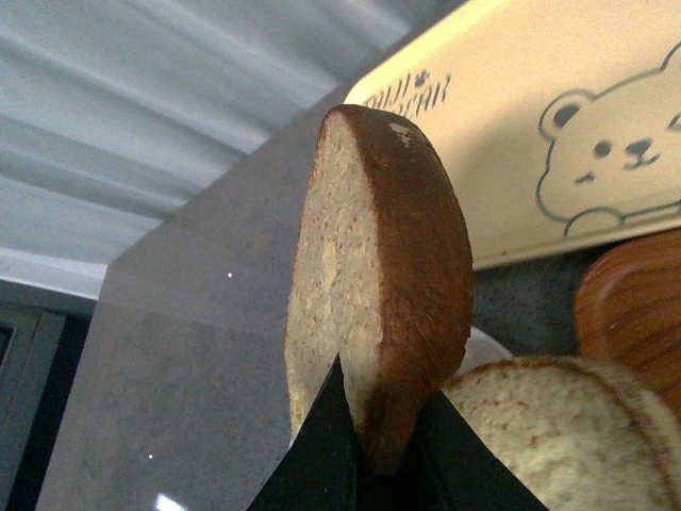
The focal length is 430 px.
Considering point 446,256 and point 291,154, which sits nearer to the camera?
point 446,256

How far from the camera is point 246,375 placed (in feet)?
1.462

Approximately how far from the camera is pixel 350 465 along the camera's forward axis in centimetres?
6.3

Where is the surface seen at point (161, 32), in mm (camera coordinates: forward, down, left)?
(440, -239, 188)

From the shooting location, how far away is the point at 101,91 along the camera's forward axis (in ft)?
1.708

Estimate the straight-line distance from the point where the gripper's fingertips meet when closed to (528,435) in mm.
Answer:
88

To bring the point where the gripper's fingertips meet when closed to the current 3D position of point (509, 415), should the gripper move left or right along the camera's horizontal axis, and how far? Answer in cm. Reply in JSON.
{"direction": "right", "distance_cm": 5.6}

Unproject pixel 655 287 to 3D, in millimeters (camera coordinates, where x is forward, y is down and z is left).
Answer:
(182, 12, -137)

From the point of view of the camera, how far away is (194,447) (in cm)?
48.5

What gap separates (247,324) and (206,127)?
0.941 feet

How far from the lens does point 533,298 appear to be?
0.743 feet

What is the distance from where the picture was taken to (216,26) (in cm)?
42.9

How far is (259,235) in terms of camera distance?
0.514 metres

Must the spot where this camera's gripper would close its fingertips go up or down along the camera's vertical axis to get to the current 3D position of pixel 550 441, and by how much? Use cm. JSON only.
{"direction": "down", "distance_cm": 3.9}

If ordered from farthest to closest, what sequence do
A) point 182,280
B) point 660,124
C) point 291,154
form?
point 182,280 → point 291,154 → point 660,124

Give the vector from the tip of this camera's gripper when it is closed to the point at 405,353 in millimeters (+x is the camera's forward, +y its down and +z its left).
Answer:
(-33, -8, -2)

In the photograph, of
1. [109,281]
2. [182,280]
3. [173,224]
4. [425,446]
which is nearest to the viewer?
[425,446]

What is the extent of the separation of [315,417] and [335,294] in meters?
0.034

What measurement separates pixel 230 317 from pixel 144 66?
1.013ft

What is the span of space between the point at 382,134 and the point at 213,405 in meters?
0.461

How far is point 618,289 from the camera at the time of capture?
0.633 ft

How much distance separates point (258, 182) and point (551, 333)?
1.431 ft

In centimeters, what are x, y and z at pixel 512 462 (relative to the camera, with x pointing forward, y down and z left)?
(15.4, 7.4, -6.3)

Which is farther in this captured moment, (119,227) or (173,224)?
(119,227)

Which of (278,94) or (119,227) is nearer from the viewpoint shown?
(278,94)

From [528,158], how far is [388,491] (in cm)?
23.0

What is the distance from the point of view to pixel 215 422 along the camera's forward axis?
465mm
